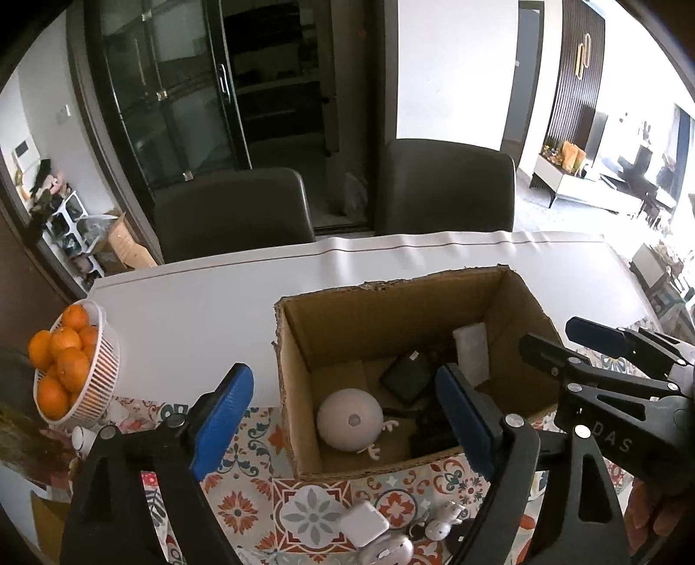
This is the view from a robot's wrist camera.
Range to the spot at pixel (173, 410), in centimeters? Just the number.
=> 30.0
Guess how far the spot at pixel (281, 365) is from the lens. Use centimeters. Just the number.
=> 18.4
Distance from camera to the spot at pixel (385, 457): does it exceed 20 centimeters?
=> Yes.
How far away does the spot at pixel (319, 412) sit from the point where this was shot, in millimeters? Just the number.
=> 274
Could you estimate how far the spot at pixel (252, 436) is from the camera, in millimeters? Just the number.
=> 286
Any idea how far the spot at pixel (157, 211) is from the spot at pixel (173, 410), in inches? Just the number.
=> 17.1
